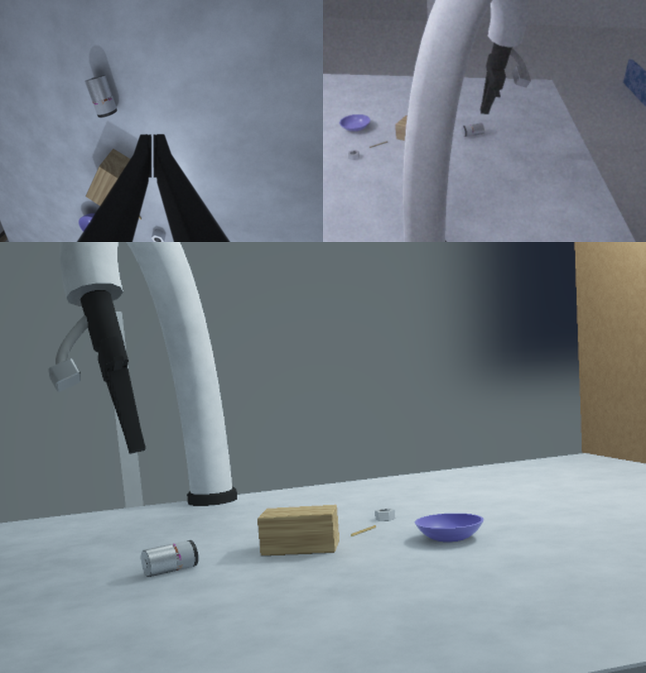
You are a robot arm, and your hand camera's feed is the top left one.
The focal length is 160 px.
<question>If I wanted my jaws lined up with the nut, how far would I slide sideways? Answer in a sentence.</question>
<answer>To line the gripper up with the nut, it needs to move 1.4 cm to the right.</answer>
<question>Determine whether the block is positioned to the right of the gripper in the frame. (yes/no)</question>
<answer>No</answer>
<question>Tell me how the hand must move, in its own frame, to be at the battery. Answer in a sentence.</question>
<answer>The fingertips will meet the battery after a gripper-frame move of 7.7 cm to the left, 0.9 cm up and 13.4 cm forward.</answer>
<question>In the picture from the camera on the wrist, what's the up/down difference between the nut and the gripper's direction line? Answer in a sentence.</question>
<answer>Measured in the wrist cam image, the nut's vertical distance from the end effector's aim line is 30.9 cm down.</answer>
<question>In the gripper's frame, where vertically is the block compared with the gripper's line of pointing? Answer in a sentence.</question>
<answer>In the tool frame, the up-or-down offset from the tool line to the block is 12.8 cm down.</answer>
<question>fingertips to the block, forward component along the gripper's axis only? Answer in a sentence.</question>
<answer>The fingertips would come level with the block after a forward move of 13.0 cm.</answer>
